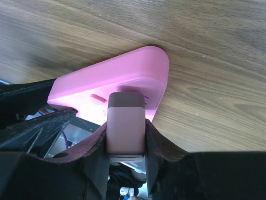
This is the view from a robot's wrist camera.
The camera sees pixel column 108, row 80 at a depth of 13.0 centimetres.
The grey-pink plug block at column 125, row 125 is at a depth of 11.0 centimetres.
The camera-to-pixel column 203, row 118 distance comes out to 19.1 centimetres.
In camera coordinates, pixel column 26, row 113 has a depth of 21.3 centimetres.
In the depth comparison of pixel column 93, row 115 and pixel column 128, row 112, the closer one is pixel column 128, row 112.
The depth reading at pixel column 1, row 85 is 18.1 centimetres.
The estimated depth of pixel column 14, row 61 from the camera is 25.0 centimetres.
